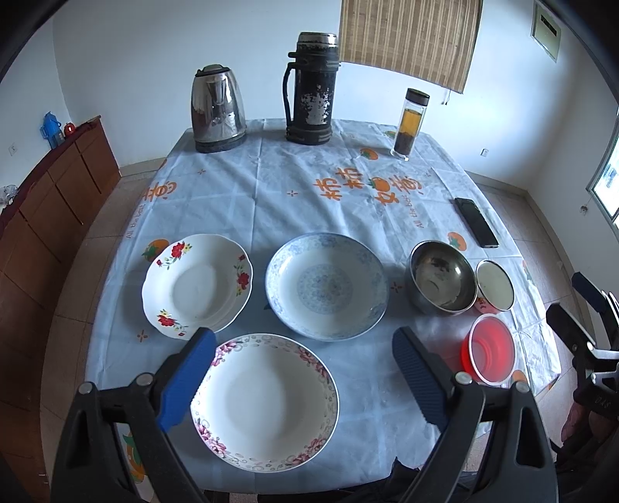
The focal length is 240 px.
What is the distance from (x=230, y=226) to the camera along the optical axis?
416 mm

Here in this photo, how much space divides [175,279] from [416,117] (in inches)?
26.71

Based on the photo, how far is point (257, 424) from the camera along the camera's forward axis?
0.236 meters

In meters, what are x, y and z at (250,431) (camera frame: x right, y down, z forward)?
(-0.063, 0.203, 0.230)

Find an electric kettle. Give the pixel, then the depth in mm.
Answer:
(219, 108), 488 mm

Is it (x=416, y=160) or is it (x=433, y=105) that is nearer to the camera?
(x=416, y=160)

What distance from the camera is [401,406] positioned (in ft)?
0.838

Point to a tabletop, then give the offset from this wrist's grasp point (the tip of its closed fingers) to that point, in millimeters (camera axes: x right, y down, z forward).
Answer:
(271, 193), offset (-65, -182, 341)

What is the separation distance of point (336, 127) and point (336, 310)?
2.131ft

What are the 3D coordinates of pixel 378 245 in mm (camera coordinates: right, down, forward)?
(135, -34, 406)

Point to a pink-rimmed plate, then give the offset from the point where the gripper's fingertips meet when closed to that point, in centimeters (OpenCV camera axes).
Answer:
[265, 402], offset (-4.6, 13.6, 12.3)

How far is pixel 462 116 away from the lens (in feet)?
5.008

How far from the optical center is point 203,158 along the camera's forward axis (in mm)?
556

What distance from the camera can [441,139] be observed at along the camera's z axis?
5.802 feet

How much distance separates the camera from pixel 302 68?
0.427 metres

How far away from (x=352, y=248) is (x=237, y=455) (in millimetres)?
337

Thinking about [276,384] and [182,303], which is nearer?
[276,384]

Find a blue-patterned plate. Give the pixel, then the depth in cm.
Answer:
(327, 296), 34.1 cm

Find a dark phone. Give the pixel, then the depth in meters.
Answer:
(476,221), 0.468 meters

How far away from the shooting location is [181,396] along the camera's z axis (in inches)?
2.90

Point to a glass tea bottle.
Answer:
(410,123)

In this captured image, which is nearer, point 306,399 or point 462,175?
point 306,399

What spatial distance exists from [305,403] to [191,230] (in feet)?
1.151
